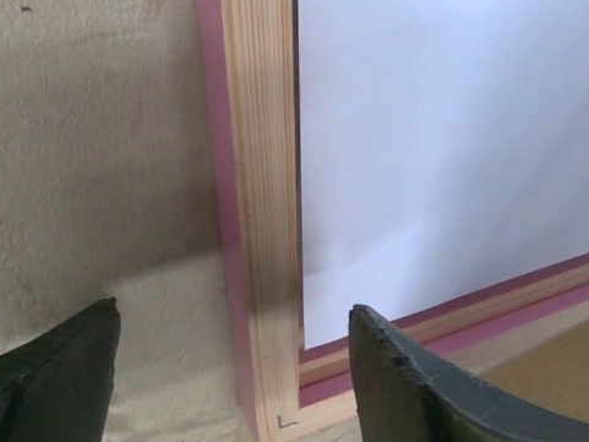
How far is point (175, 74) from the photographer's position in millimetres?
123

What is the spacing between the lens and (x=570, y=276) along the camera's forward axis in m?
0.226

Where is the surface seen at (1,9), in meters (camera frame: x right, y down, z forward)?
(-0.059, -0.043, 0.102)

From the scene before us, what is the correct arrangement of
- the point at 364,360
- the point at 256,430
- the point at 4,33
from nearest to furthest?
1. the point at 4,33
2. the point at 364,360
3. the point at 256,430

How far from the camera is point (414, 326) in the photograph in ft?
0.657

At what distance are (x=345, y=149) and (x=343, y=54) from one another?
28mm

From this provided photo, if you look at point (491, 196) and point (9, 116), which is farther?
point (491, 196)

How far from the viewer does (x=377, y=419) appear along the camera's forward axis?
113mm

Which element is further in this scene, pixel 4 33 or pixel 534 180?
pixel 534 180

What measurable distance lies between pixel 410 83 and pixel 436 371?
0.290 feet

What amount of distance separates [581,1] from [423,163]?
0.068 metres

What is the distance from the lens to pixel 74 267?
0.446 feet

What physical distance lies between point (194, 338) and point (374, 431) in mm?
70

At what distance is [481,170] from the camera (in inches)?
7.25

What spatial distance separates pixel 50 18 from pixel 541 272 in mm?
205

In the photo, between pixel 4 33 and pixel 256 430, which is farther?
pixel 256 430

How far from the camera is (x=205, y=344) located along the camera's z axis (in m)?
0.169

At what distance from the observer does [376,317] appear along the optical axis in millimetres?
131

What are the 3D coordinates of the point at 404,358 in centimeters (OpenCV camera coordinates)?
(2.1, 2.6, 10.2)

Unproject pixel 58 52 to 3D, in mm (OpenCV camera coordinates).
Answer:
(-51, -36, 110)

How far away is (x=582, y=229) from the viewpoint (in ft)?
0.745

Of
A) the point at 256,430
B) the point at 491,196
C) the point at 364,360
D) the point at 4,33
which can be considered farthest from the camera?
the point at 491,196
